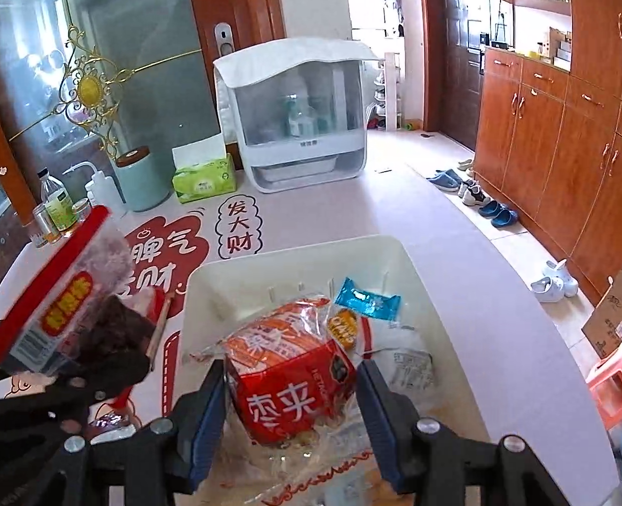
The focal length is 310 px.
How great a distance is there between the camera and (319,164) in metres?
0.60

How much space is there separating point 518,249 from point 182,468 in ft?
6.19

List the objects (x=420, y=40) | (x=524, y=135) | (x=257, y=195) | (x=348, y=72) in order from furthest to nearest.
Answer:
(x=420, y=40), (x=524, y=135), (x=257, y=195), (x=348, y=72)

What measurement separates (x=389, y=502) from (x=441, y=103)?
3.42 metres

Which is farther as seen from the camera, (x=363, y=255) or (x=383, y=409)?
(x=363, y=255)

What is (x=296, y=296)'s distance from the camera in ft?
1.24

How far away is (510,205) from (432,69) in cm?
173.5

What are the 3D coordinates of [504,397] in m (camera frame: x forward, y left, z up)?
(0.262, -0.219, -0.152)

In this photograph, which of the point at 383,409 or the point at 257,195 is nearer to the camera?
the point at 383,409

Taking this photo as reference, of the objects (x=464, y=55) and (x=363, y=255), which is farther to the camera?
(x=464, y=55)

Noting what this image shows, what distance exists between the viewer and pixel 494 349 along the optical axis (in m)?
0.31

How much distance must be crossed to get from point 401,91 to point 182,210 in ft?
10.24

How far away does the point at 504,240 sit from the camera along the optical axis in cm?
154.5

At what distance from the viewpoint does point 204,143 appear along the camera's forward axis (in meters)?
0.63

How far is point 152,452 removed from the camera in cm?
5.7

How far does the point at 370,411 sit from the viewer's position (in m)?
0.09

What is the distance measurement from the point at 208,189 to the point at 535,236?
186.2 cm

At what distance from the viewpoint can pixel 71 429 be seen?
69mm

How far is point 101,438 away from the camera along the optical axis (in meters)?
0.23

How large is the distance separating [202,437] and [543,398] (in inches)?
14.59

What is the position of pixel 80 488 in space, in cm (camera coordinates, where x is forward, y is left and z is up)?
(3.8, 5.2, -5.2)

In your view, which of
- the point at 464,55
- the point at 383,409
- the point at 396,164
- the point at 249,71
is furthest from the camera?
the point at 464,55

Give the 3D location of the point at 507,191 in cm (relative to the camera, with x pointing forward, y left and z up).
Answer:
(170.8, -130.7, 43.9)
